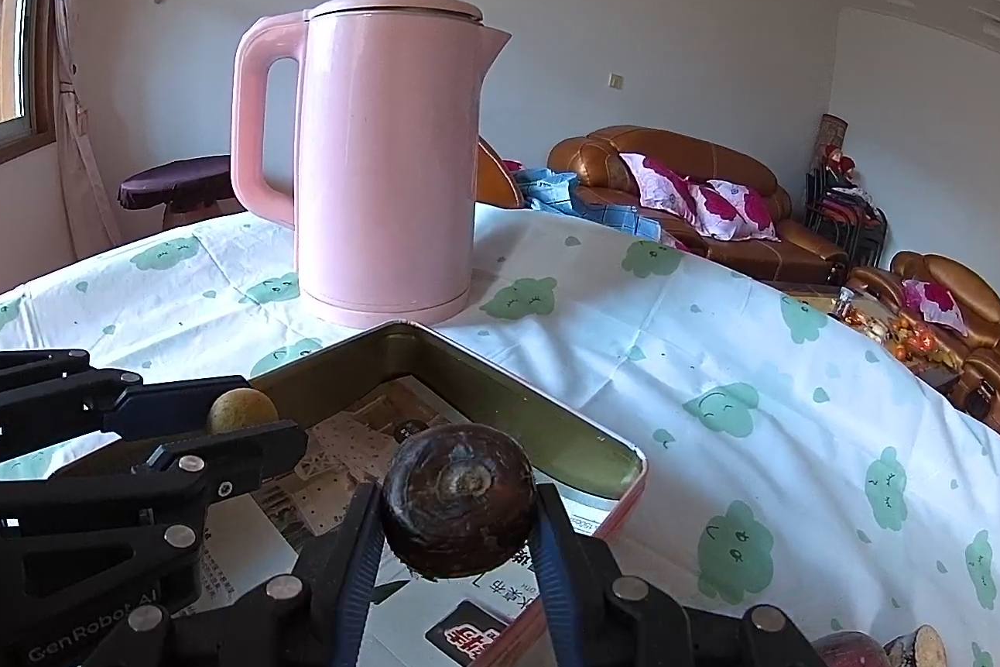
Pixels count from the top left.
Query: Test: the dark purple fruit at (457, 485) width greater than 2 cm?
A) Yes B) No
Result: A
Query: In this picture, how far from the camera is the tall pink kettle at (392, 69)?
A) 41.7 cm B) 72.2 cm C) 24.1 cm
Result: C
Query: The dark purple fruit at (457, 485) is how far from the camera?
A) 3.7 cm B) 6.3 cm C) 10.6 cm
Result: C
